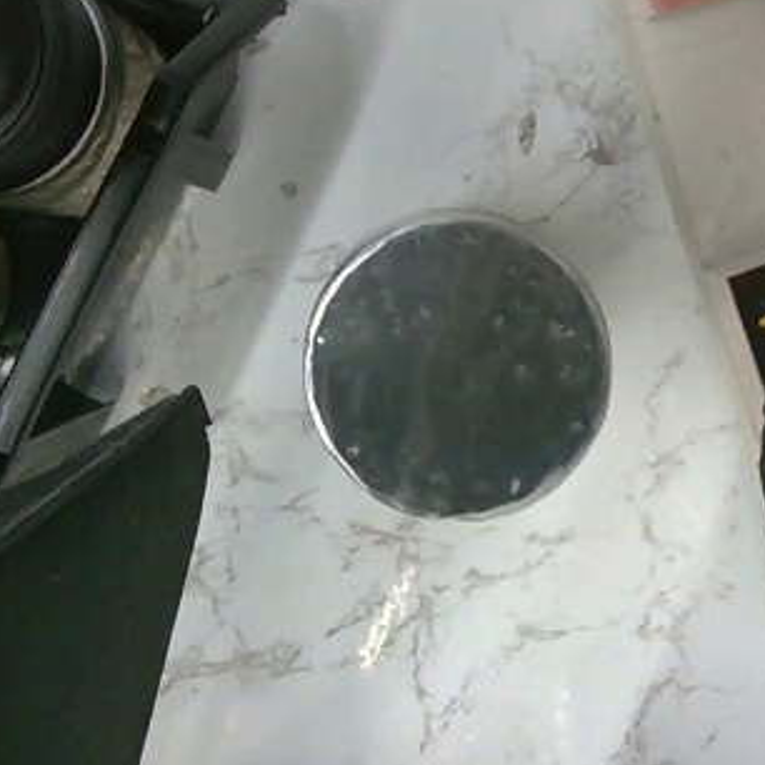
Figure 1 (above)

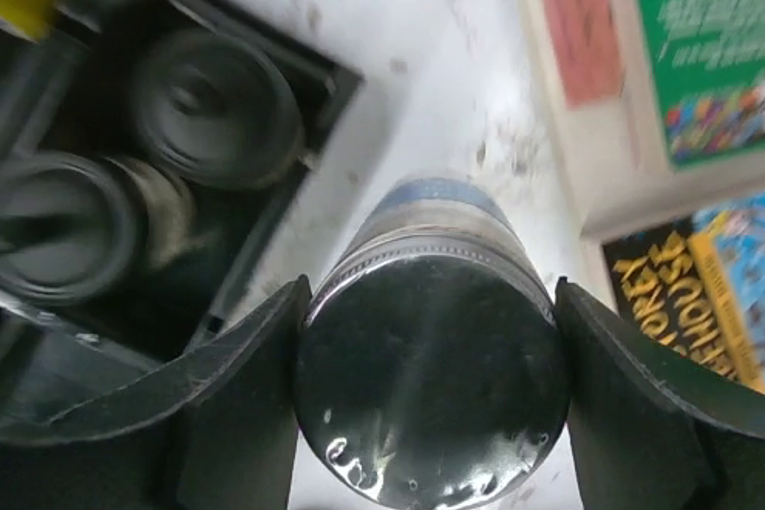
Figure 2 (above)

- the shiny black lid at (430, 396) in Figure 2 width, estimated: 2.1 inches
